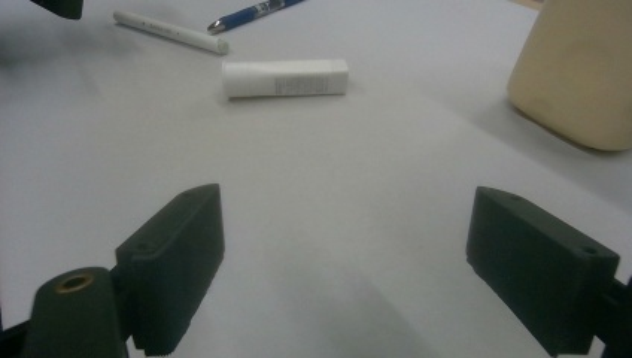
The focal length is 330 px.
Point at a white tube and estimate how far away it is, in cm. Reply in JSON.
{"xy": [286, 76], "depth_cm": 23.0}
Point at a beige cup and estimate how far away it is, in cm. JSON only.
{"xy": [579, 73], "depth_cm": 18.2}
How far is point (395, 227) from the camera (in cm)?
16.6
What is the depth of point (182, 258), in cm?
7.1
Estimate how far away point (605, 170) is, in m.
0.194
